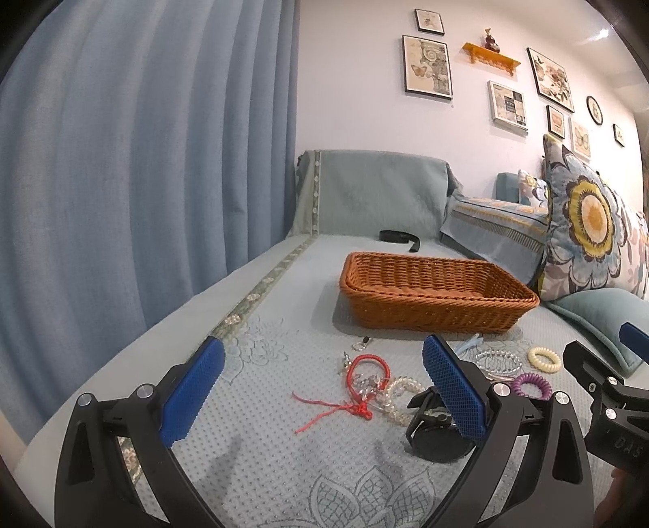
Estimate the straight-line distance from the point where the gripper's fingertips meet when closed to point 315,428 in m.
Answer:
0.10

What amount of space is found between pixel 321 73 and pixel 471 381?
164.4 centimetres

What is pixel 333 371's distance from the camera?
0.793 feet

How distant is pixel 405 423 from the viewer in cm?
17.0

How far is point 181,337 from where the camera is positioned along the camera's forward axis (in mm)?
295

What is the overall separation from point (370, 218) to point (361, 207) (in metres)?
0.07

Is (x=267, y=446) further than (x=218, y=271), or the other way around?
(x=218, y=271)

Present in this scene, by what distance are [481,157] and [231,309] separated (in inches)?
61.72

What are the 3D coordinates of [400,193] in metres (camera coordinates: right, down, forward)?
(0.383, -0.370, 1.161)

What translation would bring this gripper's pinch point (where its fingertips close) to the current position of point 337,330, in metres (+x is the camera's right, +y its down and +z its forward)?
(0.018, 0.046, 0.189)

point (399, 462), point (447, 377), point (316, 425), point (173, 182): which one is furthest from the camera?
point (173, 182)

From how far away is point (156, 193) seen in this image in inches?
15.92

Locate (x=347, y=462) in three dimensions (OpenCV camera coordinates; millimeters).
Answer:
(17, 138, 138)

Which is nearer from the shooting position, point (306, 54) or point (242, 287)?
point (242, 287)

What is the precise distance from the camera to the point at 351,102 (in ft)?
3.98

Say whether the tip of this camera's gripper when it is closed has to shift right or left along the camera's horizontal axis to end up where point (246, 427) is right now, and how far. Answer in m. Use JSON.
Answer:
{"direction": "left", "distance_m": 0.063}

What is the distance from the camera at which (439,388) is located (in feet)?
0.28

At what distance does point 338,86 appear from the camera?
3.904 ft

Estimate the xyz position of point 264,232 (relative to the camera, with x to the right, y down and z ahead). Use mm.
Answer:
(-228, -136, 931)

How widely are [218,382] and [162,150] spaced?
453 mm

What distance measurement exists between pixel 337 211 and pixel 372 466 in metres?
1.15

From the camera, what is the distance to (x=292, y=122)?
1.23m

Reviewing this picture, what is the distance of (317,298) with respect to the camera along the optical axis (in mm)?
417

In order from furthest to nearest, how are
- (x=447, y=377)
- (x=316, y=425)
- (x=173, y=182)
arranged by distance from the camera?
(x=173, y=182) → (x=316, y=425) → (x=447, y=377)

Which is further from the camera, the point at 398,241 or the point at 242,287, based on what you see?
the point at 398,241

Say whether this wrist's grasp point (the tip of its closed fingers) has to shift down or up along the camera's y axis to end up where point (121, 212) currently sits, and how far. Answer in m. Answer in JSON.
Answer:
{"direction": "up", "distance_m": 0.133}

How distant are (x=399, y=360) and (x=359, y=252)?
0.23 meters
